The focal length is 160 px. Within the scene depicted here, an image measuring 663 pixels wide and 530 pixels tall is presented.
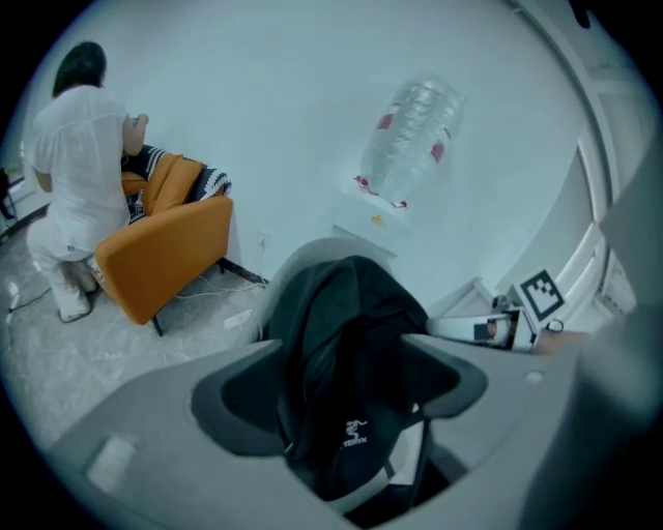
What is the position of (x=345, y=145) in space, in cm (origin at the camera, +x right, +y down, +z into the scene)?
(3.7, -46.8, 53.1)

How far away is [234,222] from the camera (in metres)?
0.750

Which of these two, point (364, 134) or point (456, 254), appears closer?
point (364, 134)

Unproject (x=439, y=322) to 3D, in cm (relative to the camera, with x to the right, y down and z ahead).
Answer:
(14.3, 8.1, 18.5)

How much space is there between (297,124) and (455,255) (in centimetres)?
100.8

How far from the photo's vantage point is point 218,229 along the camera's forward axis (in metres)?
0.758

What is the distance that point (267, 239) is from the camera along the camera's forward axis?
787 mm

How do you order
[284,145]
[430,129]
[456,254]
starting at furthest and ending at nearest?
[456,254] > [284,145] > [430,129]

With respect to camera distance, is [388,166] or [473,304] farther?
[473,304]

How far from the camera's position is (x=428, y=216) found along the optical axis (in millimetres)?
650

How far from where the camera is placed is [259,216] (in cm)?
72.2

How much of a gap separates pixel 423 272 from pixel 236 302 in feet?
4.066

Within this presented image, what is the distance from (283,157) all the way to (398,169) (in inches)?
18.32

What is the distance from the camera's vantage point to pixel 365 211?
0.501m

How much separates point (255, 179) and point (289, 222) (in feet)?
0.846

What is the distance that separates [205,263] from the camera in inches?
31.79

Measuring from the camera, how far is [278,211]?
0.700 meters
